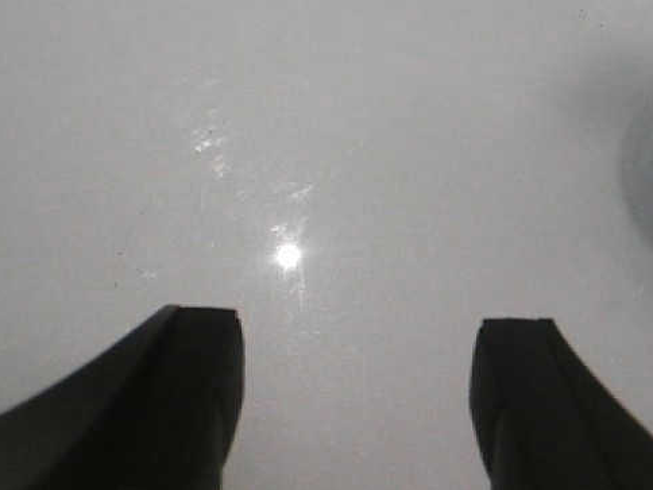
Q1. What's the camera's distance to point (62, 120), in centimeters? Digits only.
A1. 45.8

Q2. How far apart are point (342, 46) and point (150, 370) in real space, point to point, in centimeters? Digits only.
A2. 40.0

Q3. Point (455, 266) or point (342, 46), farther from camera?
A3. point (342, 46)

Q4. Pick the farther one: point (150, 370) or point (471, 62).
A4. point (471, 62)

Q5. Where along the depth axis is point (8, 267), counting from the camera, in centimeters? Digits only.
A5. 40.4

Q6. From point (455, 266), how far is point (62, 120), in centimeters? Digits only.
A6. 28.4

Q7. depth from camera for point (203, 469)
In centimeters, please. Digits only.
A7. 8.9

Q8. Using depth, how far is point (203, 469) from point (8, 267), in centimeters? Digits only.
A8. 35.8

